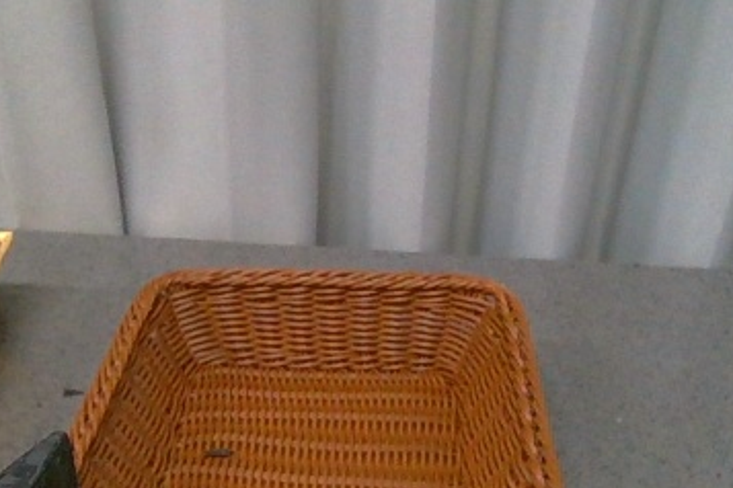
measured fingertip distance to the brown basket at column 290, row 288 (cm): 43.1
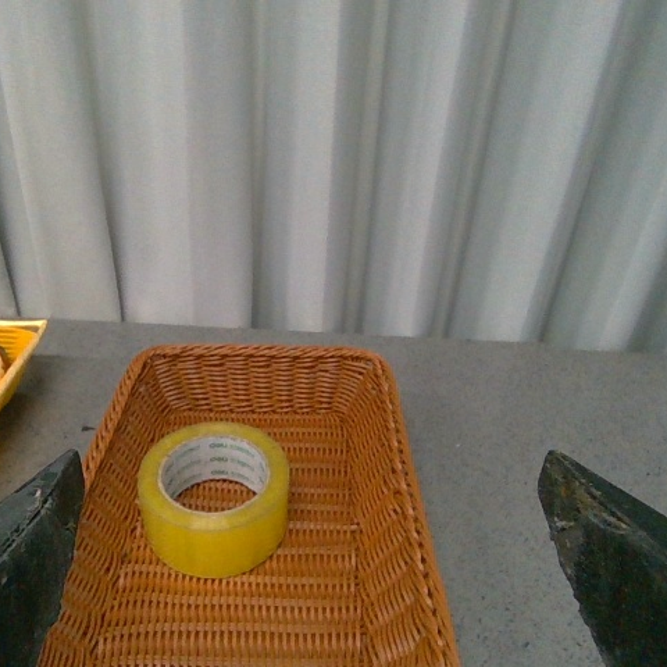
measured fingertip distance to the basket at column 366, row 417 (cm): 40.3
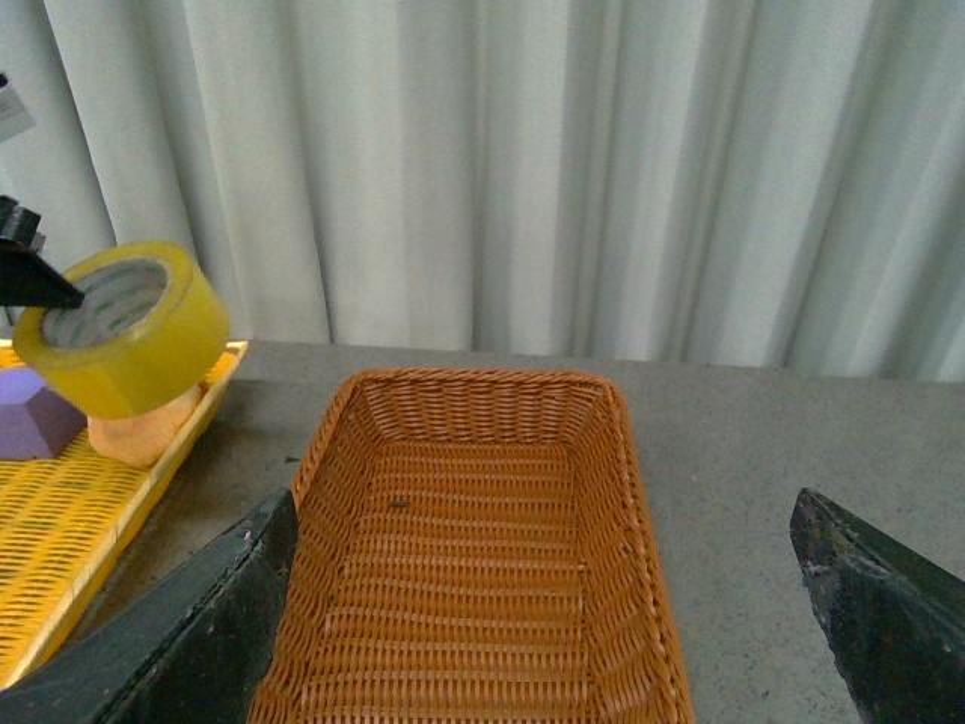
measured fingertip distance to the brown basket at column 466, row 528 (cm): 36.2
